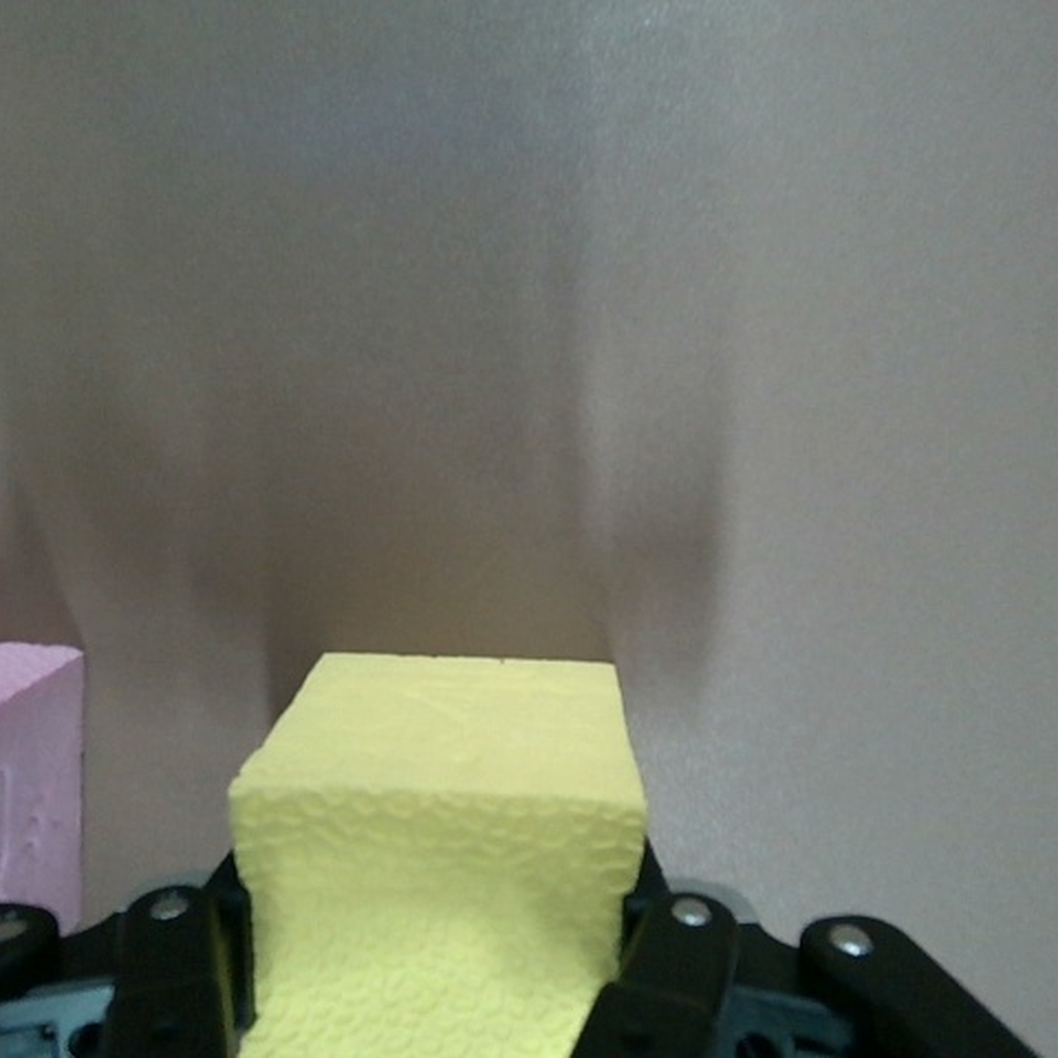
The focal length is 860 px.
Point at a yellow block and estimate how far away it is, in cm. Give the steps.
Pixel: (439, 814)
Opposite edges: (236, 856), (640, 856)
Size in pixels = 640 - 236 = 404 px
Real size ≈ 5.6 cm
Distance from the camera = focal length × real size / size in pixels = 860 × 5.6 / 404 = 11.9 cm
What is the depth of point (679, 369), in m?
0.167
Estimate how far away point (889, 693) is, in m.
0.177
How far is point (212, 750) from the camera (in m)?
0.182
